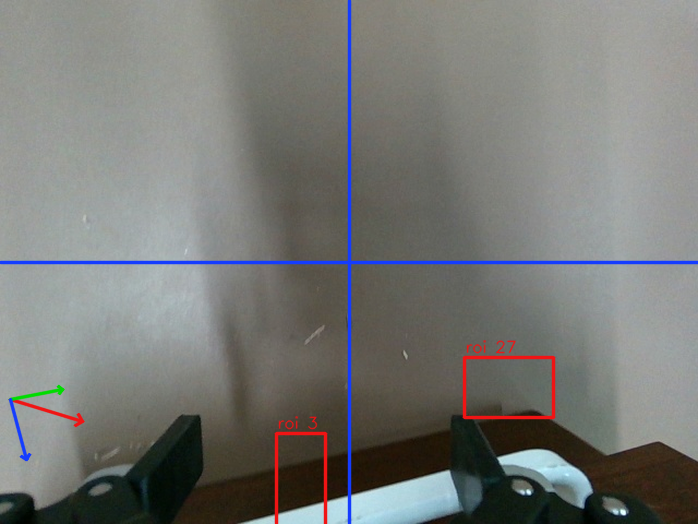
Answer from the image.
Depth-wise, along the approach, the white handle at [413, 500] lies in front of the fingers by 20 mm.
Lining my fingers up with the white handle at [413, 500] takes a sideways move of 38 mm to the right.
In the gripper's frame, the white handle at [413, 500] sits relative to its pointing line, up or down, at 44 mm down.
